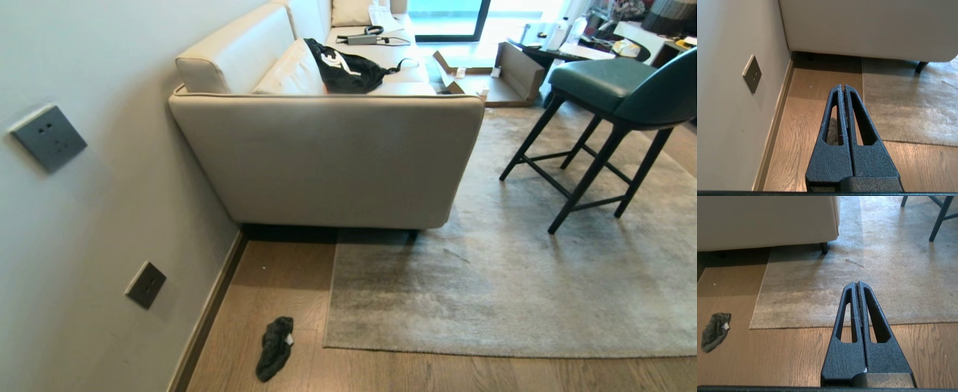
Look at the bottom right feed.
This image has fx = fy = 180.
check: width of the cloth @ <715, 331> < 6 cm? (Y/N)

N

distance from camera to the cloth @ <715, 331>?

805 mm

